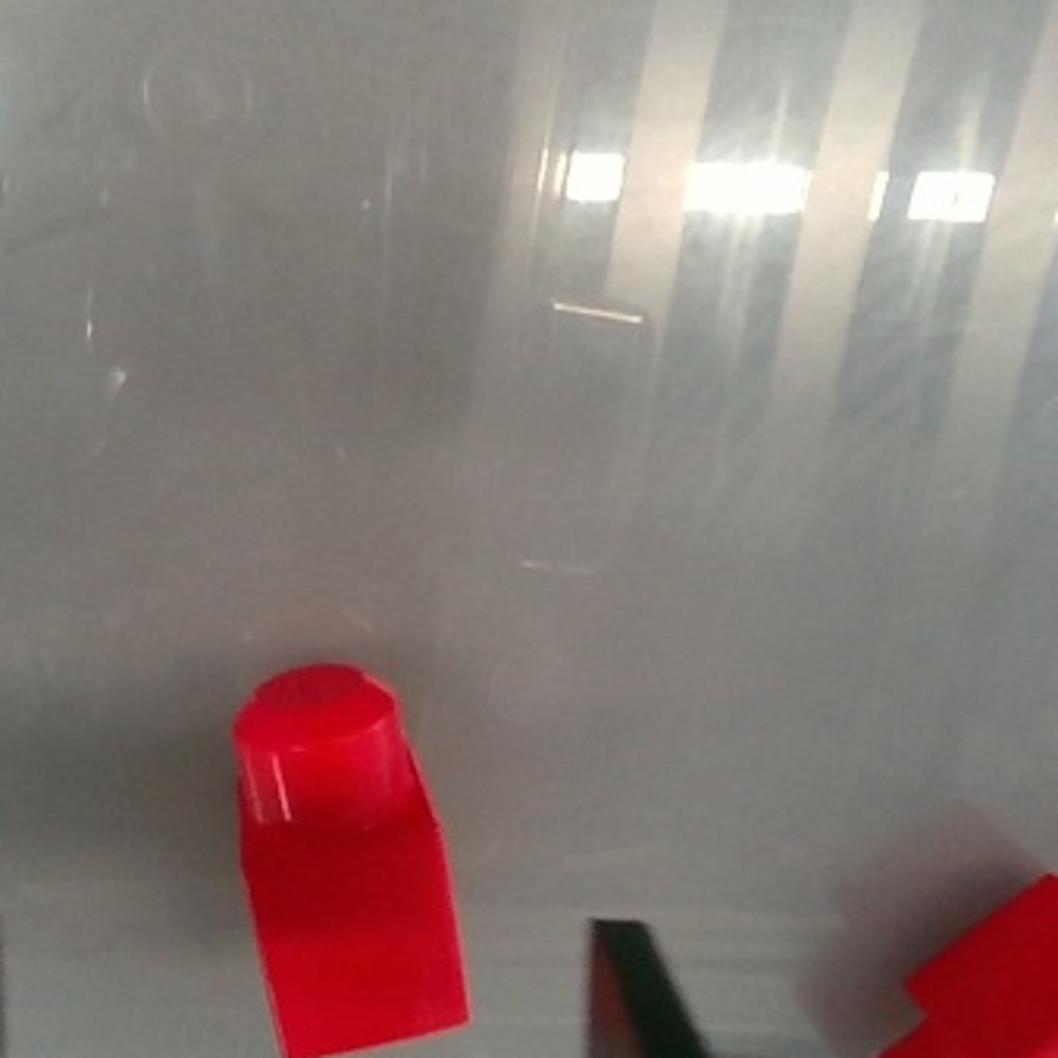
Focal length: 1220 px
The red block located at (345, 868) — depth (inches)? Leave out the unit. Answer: 7.3
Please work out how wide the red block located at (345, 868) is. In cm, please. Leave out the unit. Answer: 3.2
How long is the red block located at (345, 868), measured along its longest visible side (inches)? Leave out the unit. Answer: 2.4
